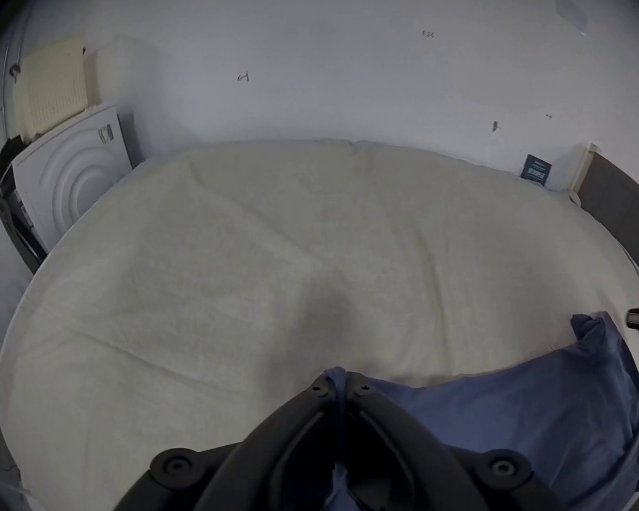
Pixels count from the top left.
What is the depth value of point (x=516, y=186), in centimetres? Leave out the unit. 58.9
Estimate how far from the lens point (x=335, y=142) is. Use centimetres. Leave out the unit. 71.4
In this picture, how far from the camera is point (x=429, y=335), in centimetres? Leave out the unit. 21.0
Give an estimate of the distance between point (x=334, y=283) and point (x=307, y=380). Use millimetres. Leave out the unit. 114
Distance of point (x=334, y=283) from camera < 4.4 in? no
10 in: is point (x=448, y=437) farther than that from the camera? no
